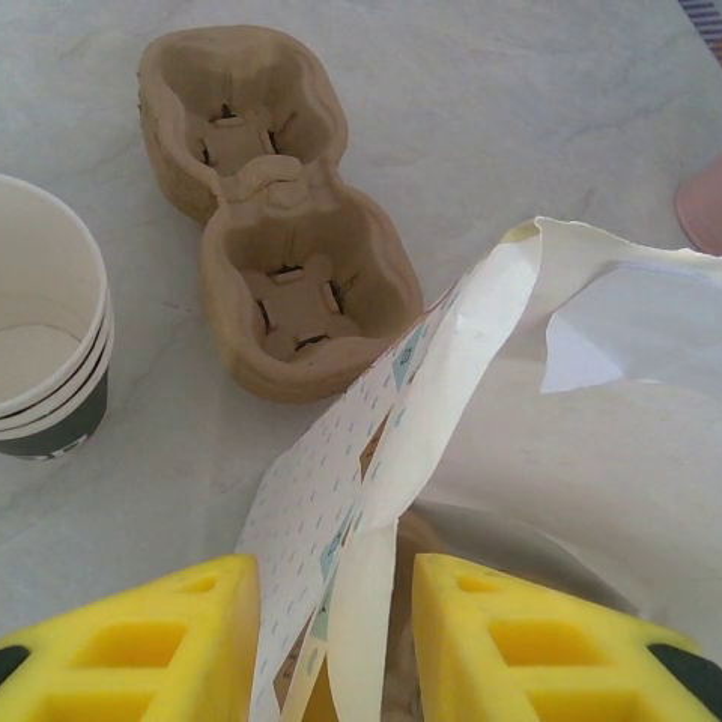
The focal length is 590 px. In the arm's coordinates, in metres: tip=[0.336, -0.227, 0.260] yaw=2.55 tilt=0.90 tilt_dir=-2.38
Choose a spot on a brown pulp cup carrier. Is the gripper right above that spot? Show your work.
Brown pulp cup carrier: pixel (266, 209)
Spot straight below the gripper: (213, 609)
Gap right in the picture ≈ 0.006 m
Gap up in the picture ≈ 0.188 m
Picture right, in the arm's axes = (cos(yaw), sin(yaw)) = (cos(2.55), sin(2.55)) = (-0.830, 0.558)
Picture up, in the arm's axes = (-sin(yaw), cos(yaw)) = (-0.558, -0.830)
Move = gap right × picture right + gap up × picture up = 0.006 × (-0.830, 0.558) + 0.188 × (-0.558, -0.830) = (-0.110, -0.153) m
New position = tip + move = (0.336, -0.227) + (-0.110, -0.153) = (0.226, -0.380) m
Distance to move = √((-0.110)² + (-0.153)²) = 0.188 m
Lined up (within 0.02 m)? 0.188 ≥ 0.02, so no
